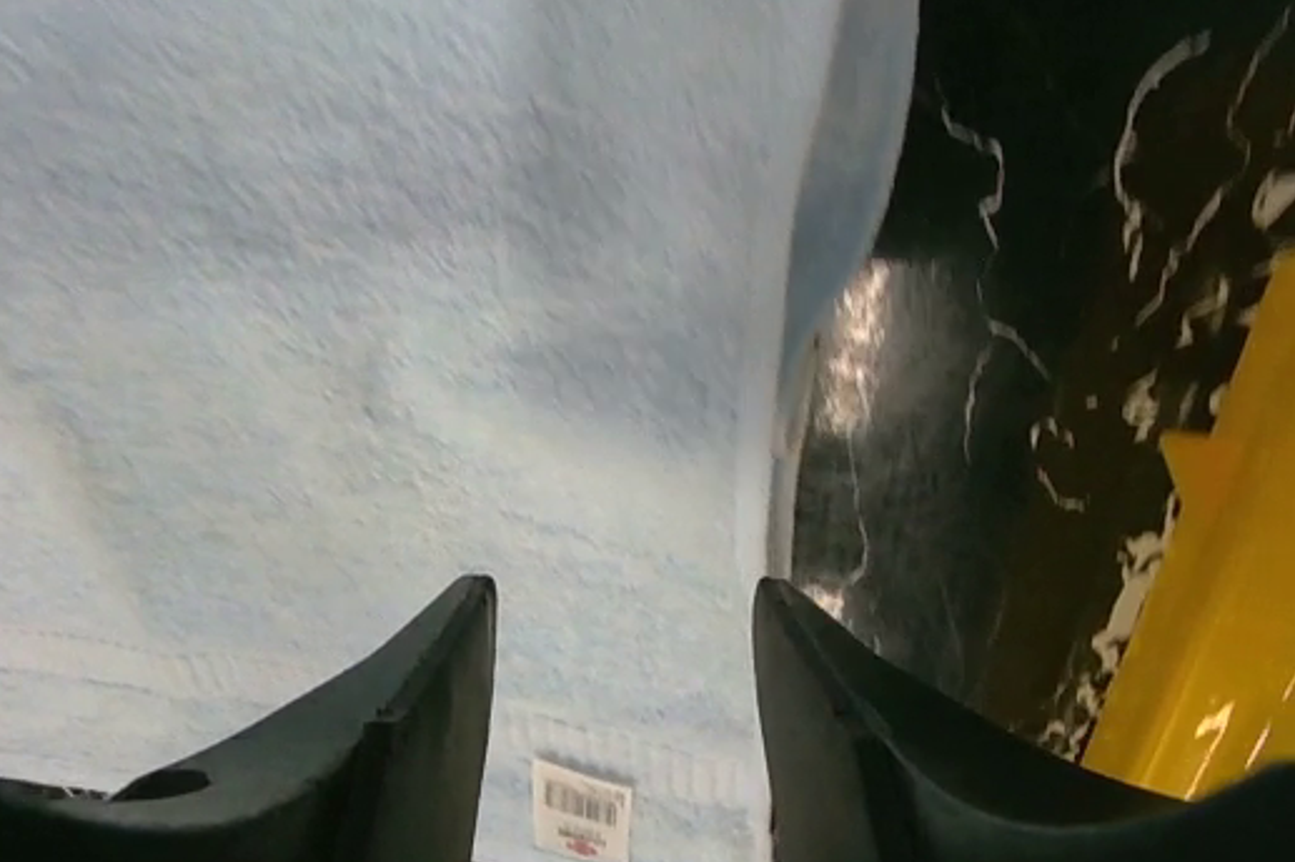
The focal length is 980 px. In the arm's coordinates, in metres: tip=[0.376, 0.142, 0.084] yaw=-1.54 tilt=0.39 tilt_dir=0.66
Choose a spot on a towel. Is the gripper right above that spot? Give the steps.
Towel: at (319, 239)
Going straight down, the gripper lands at: (705, 386)
Gap right in the image: about -0.083 m
Gap up in the image: about 0.028 m
Image right, in the arm's axes = (cos(yaw), sin(yaw)) = (cos(-1.54), sin(-1.54)) = (0.031, -1.000)
Image up, in the arm's axes = (-sin(yaw), cos(yaw)) = (1.000, 0.031)
Move = gap right * image right + gap up * image up = -0.083 * (0.031, -1.000) + 0.028 * (1.000, 0.031) = (0.025, 0.084) m
Goal = tip + move = (0.376, 0.142) + (0.025, 0.084) = (0.401, 0.226) m
Length of the move = sqrt(0.025^2 + 0.084^2) = 0.088 m
Lined up (within 0.02 m)? 0.088 >= 0.02, so no
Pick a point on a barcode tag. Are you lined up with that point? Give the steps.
Barcode tag: at (582, 810)
Going straight down, the gripper lands at: (705, 386)
Gap right in the image: about -0.036 m
Gap up in the image: about -0.153 m
Image right, in the arm's axes = (cos(yaw), sin(yaw)) = (cos(-1.54), sin(-1.54)) = (0.031, -1.000)
Image up, in the arm's axes = (-sin(yaw), cos(yaw)) = (1.000, 0.031)
Move = gap right * image right + gap up * image up = -0.036 * (0.031, -1.000) + (-0.153) * (1.000, 0.031) = (-0.154, 0.031) m
Goal = tip + move = (0.376, 0.142) + (-0.154, 0.031) = (0.222, 0.173) m
Length of the move = sqrt((-0.154)^2 + 0.031^2) = 0.157 m
Lined up (within 0.02 m)? 0.157 >= 0.02, so no
